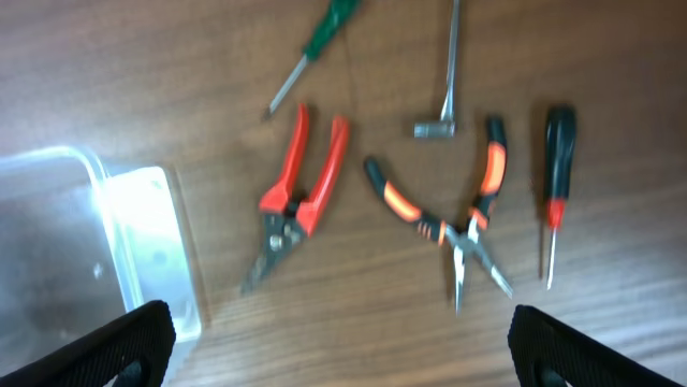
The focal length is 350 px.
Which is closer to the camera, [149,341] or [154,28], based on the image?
[149,341]

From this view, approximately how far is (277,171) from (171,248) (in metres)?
0.120

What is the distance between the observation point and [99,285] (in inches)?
12.51

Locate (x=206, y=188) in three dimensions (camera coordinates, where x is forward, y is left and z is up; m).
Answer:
(0.306, 0.118, 0.003)

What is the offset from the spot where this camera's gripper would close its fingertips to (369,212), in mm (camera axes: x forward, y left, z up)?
(205, -26, 18)

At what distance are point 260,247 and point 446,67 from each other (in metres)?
0.221

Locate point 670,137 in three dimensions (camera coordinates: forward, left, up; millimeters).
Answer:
(283, -270, 45)

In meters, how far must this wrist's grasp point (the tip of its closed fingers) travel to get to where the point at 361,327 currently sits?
0.230

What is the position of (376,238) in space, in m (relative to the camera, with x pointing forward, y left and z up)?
(0.301, -0.031, -0.039)

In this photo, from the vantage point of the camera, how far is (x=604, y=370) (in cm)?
6.2

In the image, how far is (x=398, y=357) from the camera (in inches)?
12.11

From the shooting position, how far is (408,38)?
0.948ft

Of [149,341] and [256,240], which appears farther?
[256,240]

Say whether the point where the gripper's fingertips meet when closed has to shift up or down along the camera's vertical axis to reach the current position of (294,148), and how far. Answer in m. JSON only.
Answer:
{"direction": "up", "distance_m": 0.070}

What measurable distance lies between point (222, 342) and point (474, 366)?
0.226 metres

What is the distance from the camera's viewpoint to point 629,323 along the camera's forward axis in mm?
295

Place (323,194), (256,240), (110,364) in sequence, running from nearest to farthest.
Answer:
(110,364)
(323,194)
(256,240)

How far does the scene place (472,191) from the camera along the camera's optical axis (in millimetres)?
294

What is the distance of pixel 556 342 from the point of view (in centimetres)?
7.5

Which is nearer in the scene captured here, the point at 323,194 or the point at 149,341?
the point at 149,341

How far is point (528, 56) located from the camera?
28.5cm

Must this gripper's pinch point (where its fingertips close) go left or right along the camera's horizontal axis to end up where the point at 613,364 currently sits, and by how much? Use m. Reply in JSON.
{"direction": "right", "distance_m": 0.049}

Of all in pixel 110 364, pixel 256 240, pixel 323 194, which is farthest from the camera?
pixel 256 240

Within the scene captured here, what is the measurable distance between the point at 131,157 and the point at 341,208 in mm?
193

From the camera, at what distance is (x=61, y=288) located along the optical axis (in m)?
0.320

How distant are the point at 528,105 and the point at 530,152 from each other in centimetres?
3.8

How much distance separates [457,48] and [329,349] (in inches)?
11.10
